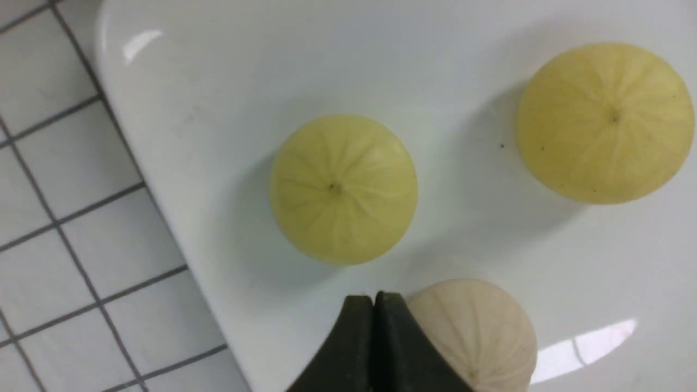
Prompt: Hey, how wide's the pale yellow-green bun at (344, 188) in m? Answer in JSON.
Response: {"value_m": 0.054}

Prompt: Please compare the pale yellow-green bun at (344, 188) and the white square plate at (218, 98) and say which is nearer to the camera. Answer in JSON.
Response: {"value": "pale yellow-green bun"}

